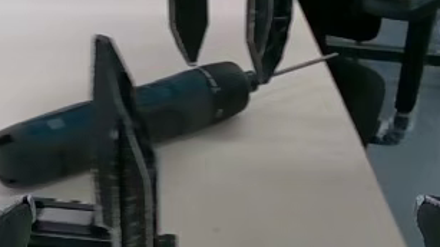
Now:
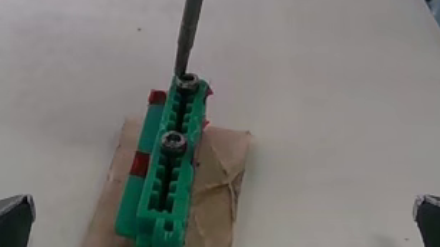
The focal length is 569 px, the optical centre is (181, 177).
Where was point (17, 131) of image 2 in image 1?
out of view
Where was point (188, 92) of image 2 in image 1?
out of view
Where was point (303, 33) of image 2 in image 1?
[311, 227]
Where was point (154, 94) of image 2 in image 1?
out of view
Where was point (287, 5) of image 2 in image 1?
[300, 205]
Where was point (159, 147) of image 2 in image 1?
out of view
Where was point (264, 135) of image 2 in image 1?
out of view
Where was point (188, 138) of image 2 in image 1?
out of view
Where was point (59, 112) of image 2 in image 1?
out of view
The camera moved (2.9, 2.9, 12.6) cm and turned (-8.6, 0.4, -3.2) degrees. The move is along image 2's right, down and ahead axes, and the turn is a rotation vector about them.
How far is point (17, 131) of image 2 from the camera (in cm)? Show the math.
Match in image 1: out of view, so can't triangulate
Depth ~ 13.7 cm
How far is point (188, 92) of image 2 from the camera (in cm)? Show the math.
Match in image 1: out of view, so can't triangulate
Depth ~ 12.1 cm
